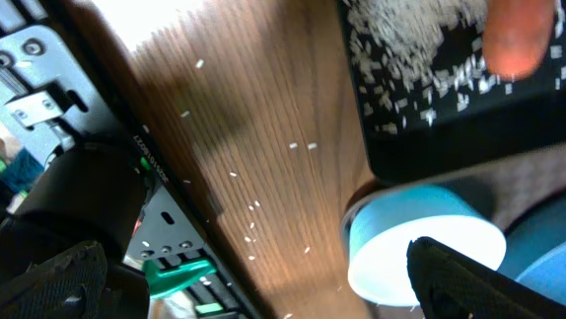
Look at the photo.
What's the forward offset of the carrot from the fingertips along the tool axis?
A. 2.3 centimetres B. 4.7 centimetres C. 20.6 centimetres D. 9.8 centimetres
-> D
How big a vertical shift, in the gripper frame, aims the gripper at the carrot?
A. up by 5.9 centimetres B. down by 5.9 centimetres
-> A
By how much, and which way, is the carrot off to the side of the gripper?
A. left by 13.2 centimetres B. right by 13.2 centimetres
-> B
